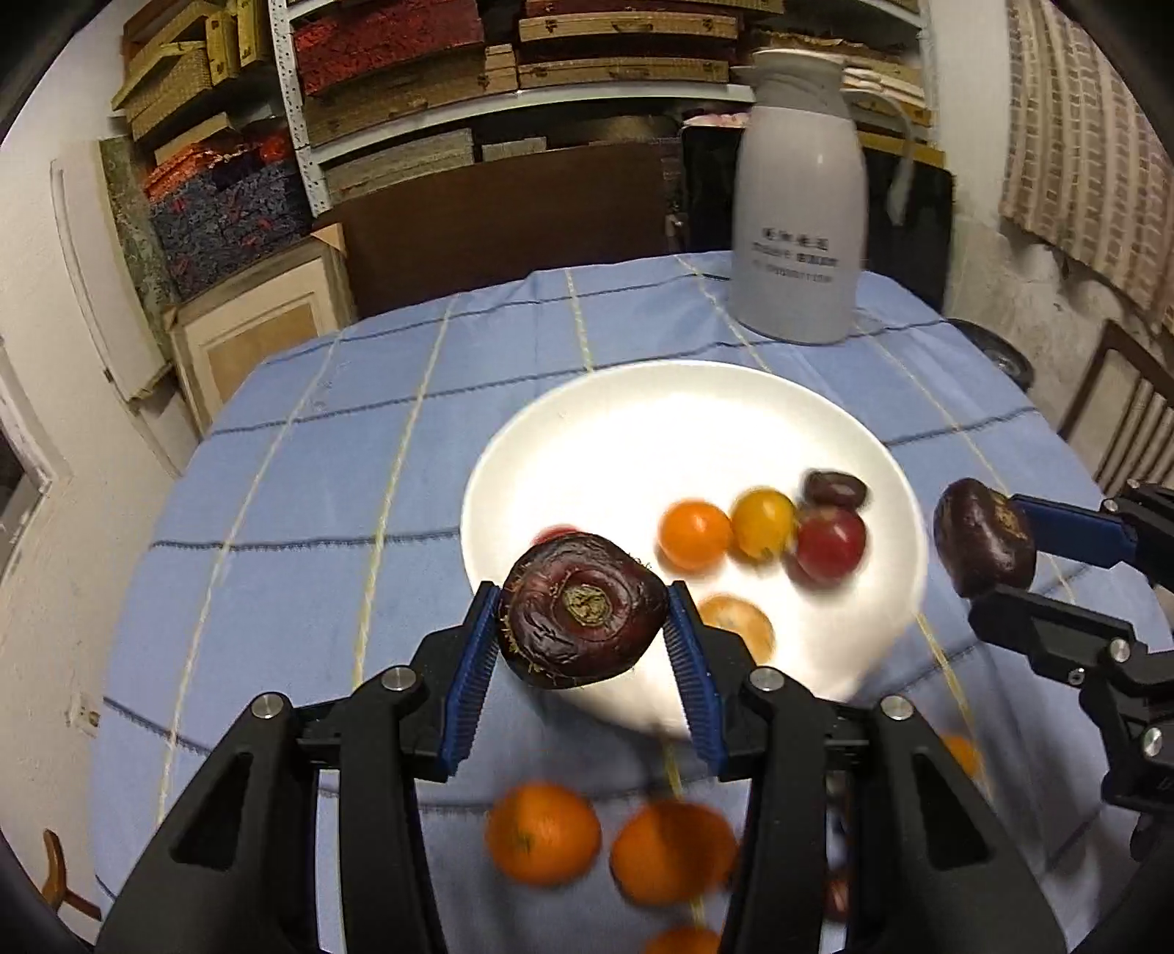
Input: Planning a pinch grasp on the small orange tomato seen at (695, 534): how wide is it? Measure in cm.
Output: About 3.6 cm.
Input: how wide the dark fruit seen at (580, 610) is? Measure in cm.
Output: About 3.9 cm.
Input: Looking at this photo, what's the depth of the dark fruit seen at (580, 610)? Measure in cm.
Output: About 10.5 cm.
Input: Between the small orange tomato seen at (695, 534) and the plate, which is further from where the shot was taken?
Output: The plate.
Input: Which object, the red tomato seen at (833, 538) or the white jug, has more distance to the camera?
Output: The white jug.
